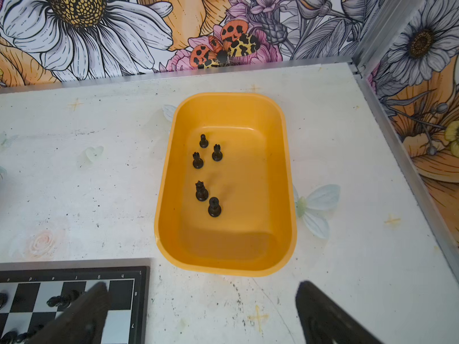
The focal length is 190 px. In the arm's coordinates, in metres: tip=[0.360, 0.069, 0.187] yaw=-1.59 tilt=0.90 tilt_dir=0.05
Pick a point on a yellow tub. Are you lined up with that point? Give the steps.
Yellow tub: at (243, 242)
Spot straight below the gripper: (212, 282)
Gap right in the picture ≈ 0.046 m
Gap up in the picture ≈ 0.047 m
Picture right, in the arm's axes = (cos(yaw), sin(yaw)) = (cos(-1.59), sin(-1.59)) = (-0.019, -1.000)
Picture up, in the arm's axes = (-sin(yaw), cos(yaw)) = (1.000, -0.019)
Move = gap right · picture right + gap up · picture up = 0.046 · (-0.019, -1.000) + 0.047 · (1.000, -0.019) = (0.046, -0.047) m
Target = tip + move = (0.360, 0.069) + (0.046, -0.047) = (0.406, 0.022) m
Length of the move = √(0.046² + (-0.047)²) = 0.066 m
Lined up (within 0.02 m)? 0.066 ≥ 0.02, so no
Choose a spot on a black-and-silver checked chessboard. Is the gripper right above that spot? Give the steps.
Black-and-silver checked chessboard: at (29, 287)
Spot straight below the gripper: (212, 282)
Gap right in the picture ≈ -0.243 m
Gap up in the picture ≈ -0.004 m
Picture right, in the arm's axes = (cos(yaw), sin(yaw)) = (cos(-1.59), sin(-1.59)) = (-0.019, -1.000)
Picture up, in the arm's axes = (-sin(yaw), cos(yaw)) = (1.000, -0.019)
Move = gap right · picture right + gap up · picture up = -0.243 · (-0.019, -1.000) + (-0.004) · (1.000, -0.019) = (0.001, 0.243) m
Target = tip + move = (0.360, 0.069) + (0.001, 0.243) = (0.361, 0.312) m
Length of the move = √(0.001² + 0.243²) = 0.243 m
Lined up (within 0.02 m)? 0.243 ≥ 0.02, so no
